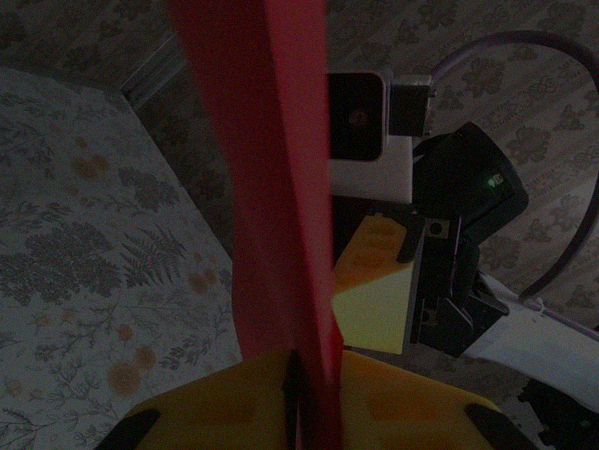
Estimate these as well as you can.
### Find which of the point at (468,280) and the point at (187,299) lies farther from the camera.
point at (187,299)

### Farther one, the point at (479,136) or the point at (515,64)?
point at (515,64)

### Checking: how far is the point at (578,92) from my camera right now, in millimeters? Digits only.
604

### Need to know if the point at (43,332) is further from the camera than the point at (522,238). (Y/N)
N.

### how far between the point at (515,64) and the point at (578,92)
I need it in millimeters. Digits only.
109

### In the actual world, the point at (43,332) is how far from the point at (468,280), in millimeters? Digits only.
393

